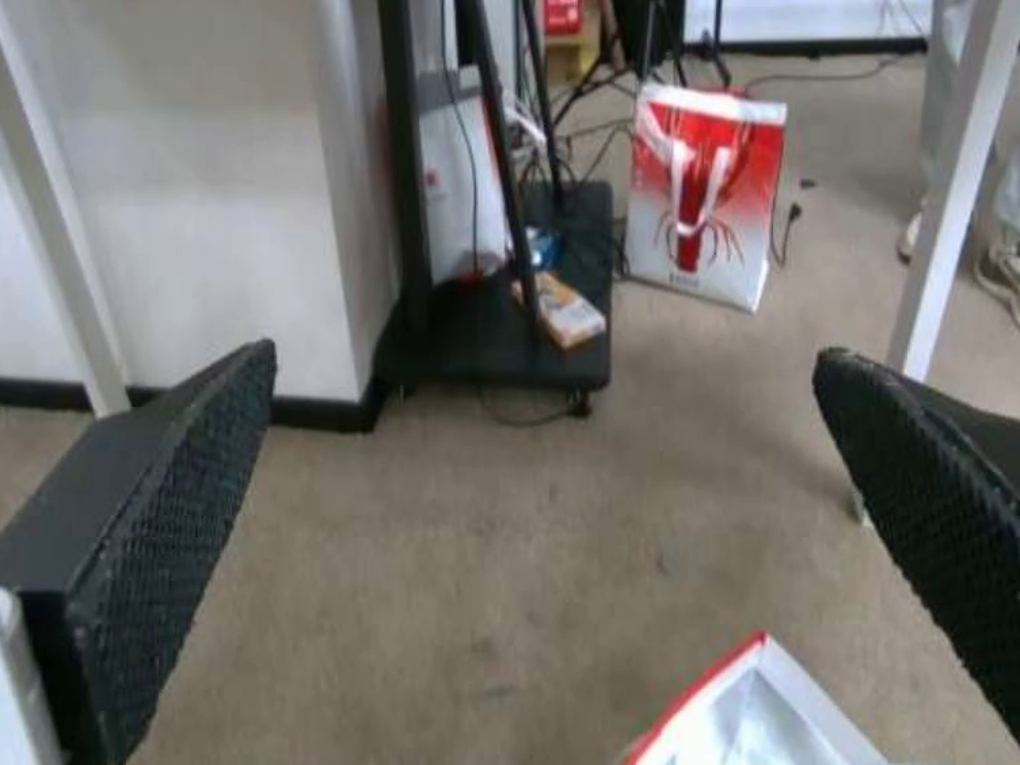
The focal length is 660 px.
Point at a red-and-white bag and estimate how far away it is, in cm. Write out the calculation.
Location: (701, 195)
Edge pixels: (629, 188), (773, 206)
Apparent span = √((773 - 629)² + (206 - 188)²) = 145 px
Physical span ≈ 27.9 cm
Depth = focal length × physical span / apparent span = 660 × 27.9 / 145 = 127.0 cm
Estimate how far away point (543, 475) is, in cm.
103.9
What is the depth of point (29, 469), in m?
1.115
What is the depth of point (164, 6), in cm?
89.7
